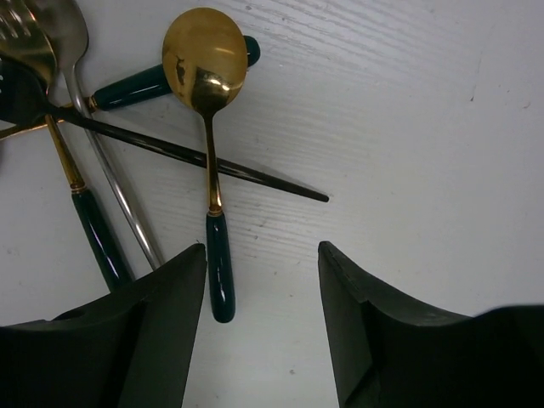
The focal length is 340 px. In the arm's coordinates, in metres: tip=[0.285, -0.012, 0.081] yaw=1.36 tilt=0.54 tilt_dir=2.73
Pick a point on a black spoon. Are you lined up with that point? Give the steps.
Black spoon: pixel (23, 99)
Where the gripper would land: (253, 206)
Offset right in the image ~ -0.107 m
Offset up in the image ~ 0.064 m
Image right, in the arm's axes = (cos(yaw), sin(yaw)) = (cos(1.36), sin(1.36)) = (0.209, 0.978)
Image up, in the arm's axes = (-sin(yaw), cos(yaw)) = (-0.978, 0.209)
Move = offset right * image right + offset up * image up = -0.107 * (0.209, 0.978) + 0.064 * (-0.978, 0.209) = (-0.085, -0.091) m
New position = tip + move = (0.285, -0.012) + (-0.085, -0.091) = (0.200, -0.103) m
Distance to move = sqrt((-0.085)**2 + (-0.091)**2) = 0.125 m
Lined up (within 0.02 m)? 0.125 >= 0.02, so no
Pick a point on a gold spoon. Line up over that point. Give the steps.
Gold spoon: pixel (205, 51)
Where the gripper would land: (253, 206)
Offset right in the image ~ -0.021 m
Offset up in the image ~ 0.084 m
Image right, in the arm's axes = (cos(yaw), sin(yaw)) = (cos(1.36), sin(1.36)) = (0.209, 0.978)
Image up, in the arm's axes = (-sin(yaw), cos(yaw)) = (-0.978, 0.209)
Move = offset right * image right + offset up * image up = -0.021 * (0.209, 0.978) + 0.084 * (-0.978, 0.209) = (-0.087, -0.003) m
New position = tip + move = (0.285, -0.012) + (-0.087, -0.003) = (0.198, -0.015) m
Distance to move = sqrt((-0.087)**2 + (-0.003)**2) = 0.087 m
Lined up before moving (within 0.02 m)? 0.087 >= 0.02, so no
